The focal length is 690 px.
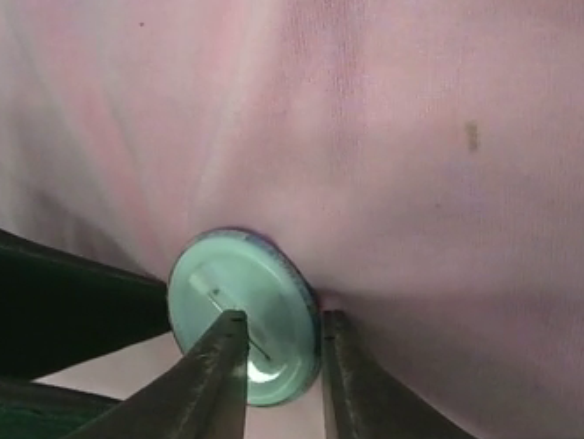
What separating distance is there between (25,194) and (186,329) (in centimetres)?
7.6

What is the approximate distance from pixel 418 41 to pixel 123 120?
0.271ft

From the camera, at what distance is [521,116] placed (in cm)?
10.5

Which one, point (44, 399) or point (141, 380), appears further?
point (141, 380)

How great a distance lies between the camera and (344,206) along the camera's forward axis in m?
0.133

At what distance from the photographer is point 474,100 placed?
109mm

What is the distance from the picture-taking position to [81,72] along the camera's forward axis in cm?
17.0

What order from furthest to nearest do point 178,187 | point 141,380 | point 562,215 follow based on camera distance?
point 141,380, point 178,187, point 562,215

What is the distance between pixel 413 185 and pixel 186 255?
0.208 ft

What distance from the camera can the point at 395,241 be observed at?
12.8 cm

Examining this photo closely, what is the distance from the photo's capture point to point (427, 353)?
0.133 metres

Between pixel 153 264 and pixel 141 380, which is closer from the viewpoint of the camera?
pixel 153 264

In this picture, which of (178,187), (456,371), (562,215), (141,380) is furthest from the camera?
(141,380)

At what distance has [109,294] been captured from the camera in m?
0.174

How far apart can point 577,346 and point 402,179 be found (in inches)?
1.61

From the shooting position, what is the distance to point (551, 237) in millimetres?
108

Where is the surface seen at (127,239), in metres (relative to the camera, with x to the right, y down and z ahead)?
(-0.044, 0.005, 0.184)

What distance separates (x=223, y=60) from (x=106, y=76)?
0.040 metres

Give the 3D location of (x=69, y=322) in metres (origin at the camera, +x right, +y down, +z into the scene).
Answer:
(-0.057, 0.026, 0.178)

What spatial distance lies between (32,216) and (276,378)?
0.332 ft

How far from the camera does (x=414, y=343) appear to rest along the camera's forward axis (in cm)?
13.4

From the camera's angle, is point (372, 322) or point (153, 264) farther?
point (153, 264)

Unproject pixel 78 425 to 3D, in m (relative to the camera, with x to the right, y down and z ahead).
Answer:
(-0.041, 0.039, 0.131)
